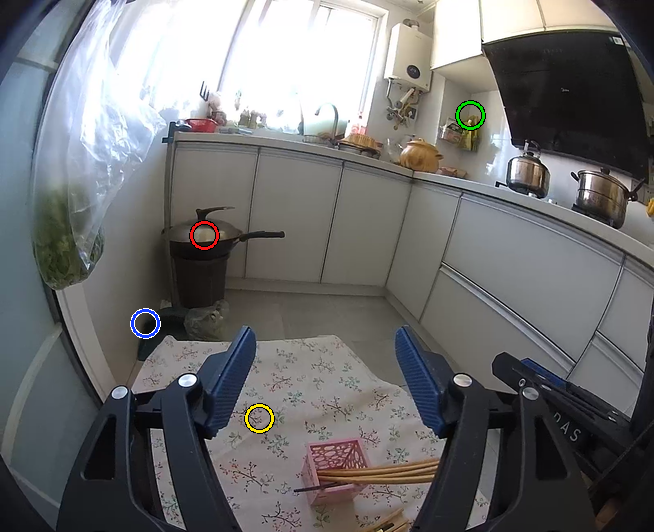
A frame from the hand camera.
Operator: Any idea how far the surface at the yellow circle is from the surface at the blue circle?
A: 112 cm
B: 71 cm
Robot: B
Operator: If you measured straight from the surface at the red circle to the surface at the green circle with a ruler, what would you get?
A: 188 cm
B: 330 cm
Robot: A
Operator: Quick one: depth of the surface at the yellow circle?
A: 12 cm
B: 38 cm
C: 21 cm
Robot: B
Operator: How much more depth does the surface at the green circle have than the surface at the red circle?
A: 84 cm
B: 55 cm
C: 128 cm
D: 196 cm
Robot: B
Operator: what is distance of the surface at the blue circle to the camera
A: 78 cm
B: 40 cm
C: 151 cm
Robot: A
